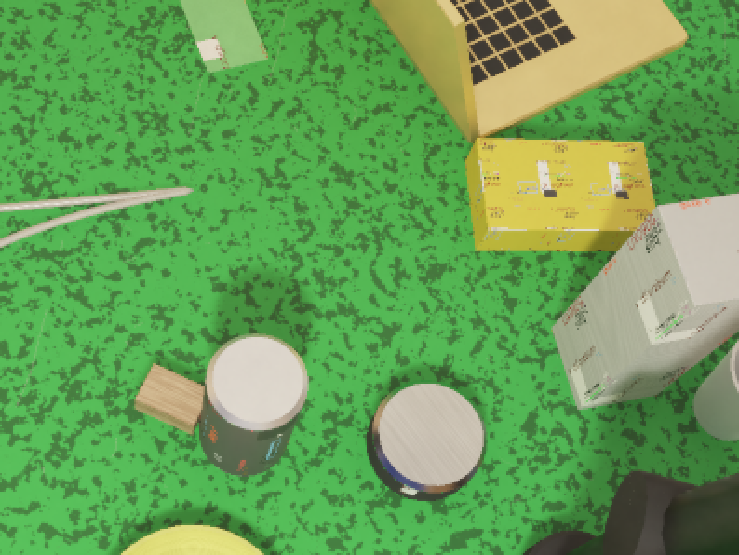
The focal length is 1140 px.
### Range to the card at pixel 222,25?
0.978 meters.

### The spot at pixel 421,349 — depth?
0.886 meters.

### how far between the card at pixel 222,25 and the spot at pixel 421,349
0.330 meters.

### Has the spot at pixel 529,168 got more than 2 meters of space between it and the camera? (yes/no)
No.

